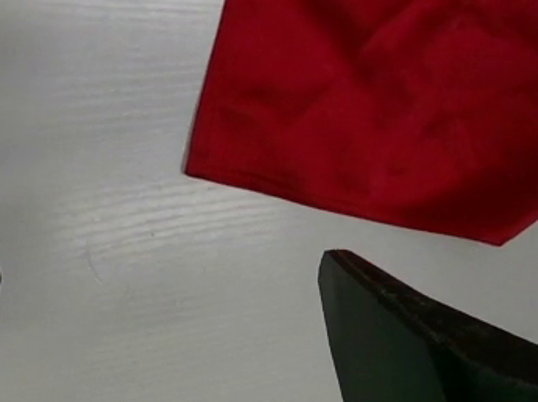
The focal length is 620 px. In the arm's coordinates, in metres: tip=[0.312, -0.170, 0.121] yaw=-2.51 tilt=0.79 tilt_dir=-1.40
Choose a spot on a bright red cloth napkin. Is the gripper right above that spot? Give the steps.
Bright red cloth napkin: pixel (447, 43)
Going straight down, the gripper lands at: (53, 186)
Gap right in the picture: about 0.206 m
Gap up in the picture: about 0.058 m
Picture right, in the arm's axes = (cos(yaw), sin(yaw)) = (cos(-2.51), sin(-2.51)) = (-0.807, -0.590)
Picture up, in the arm's axes = (-sin(yaw), cos(yaw)) = (0.590, -0.807)
Move = gap right * picture right + gap up * picture up = 0.206 * (-0.807, -0.590) + 0.058 * (0.590, -0.807) = (-0.132, -0.168) m
Target = tip + move = (0.312, -0.170) + (-0.132, -0.168) = (0.180, -0.338) m
Distance to move = sqrt((-0.132)^2 + (-0.168)^2) = 0.214 m
Lined up (within 0.02 m)? 0.214 >= 0.02, so no
